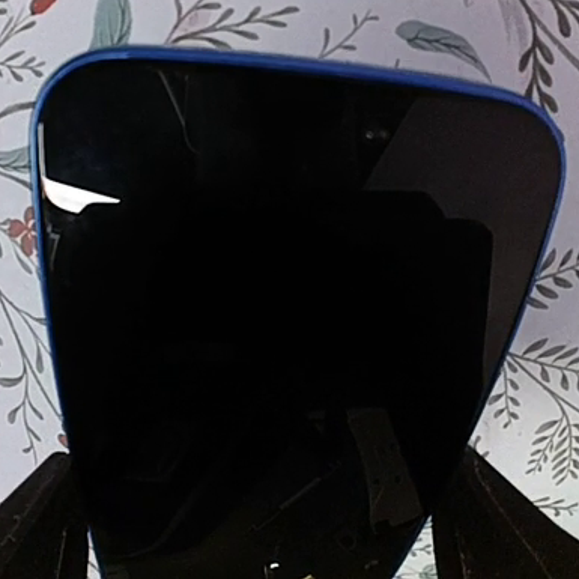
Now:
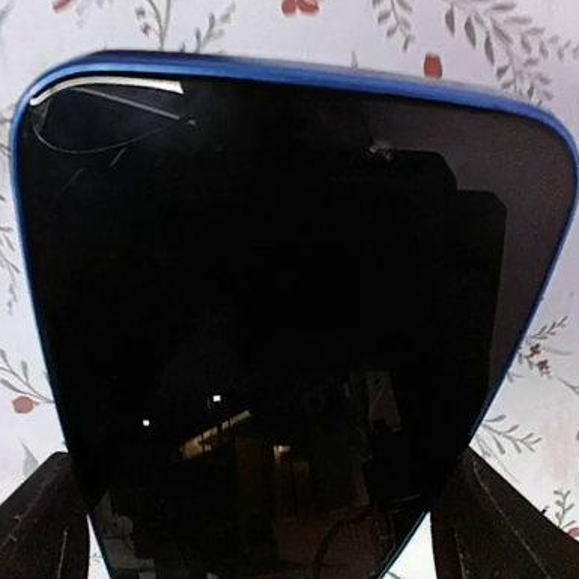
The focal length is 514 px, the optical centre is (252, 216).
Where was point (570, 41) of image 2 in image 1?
out of view
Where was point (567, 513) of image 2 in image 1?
hidden
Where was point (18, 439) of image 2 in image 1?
out of view
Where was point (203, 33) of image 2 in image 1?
out of view
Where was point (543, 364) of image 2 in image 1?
hidden
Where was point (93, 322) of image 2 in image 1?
on the gripper
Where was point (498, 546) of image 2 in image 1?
on the gripper
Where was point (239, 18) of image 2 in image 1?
out of view
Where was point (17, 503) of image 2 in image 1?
on the gripper
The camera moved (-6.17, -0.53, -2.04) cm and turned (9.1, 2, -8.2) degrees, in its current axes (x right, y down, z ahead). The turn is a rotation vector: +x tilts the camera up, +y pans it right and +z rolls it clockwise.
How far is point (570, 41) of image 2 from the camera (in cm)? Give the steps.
In image 1: out of view, so can't triangulate
Estimated depth ≈ 13.7 cm
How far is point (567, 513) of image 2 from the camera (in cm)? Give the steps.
In image 1: hidden, so can't triangulate
Estimated depth ≈ 13.9 cm
